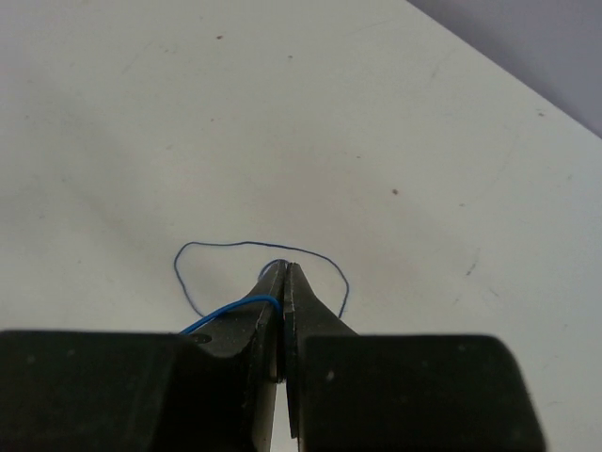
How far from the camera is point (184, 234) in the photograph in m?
0.38

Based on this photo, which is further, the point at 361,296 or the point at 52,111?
the point at 52,111

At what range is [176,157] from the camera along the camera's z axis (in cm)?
40.6

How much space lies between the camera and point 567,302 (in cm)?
36.9

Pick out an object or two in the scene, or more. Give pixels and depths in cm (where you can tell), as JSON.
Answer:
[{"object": "cable", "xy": [225, 309]}, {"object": "table", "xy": [255, 247], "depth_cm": 38.0}]

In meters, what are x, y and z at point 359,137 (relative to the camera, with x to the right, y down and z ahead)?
(0.066, -0.107, 0.415)

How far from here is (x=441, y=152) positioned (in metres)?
0.41

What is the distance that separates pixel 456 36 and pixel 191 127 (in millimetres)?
344

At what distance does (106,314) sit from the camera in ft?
1.18

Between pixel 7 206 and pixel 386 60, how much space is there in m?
0.46

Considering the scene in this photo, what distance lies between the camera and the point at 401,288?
37.1cm

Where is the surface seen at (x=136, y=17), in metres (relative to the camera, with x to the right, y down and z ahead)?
(-0.206, -0.268, 0.456)

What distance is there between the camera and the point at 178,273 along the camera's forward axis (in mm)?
371

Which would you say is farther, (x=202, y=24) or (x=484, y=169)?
(x=202, y=24)

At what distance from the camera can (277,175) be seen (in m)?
0.40

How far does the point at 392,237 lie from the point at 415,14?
295mm

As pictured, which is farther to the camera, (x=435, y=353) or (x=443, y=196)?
(x=443, y=196)

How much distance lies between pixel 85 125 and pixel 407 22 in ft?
1.34
